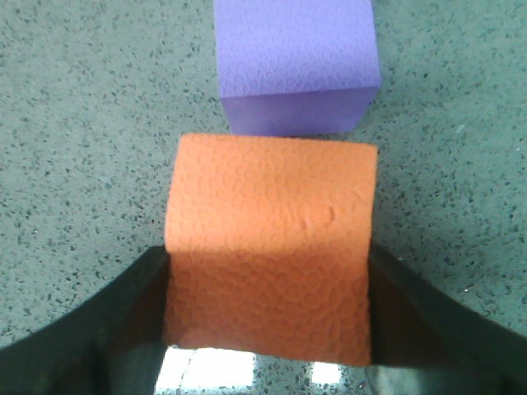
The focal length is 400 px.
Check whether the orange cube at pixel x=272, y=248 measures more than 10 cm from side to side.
no
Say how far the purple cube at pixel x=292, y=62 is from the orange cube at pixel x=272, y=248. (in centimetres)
7.6
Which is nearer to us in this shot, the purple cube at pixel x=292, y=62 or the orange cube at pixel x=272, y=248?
orange cube
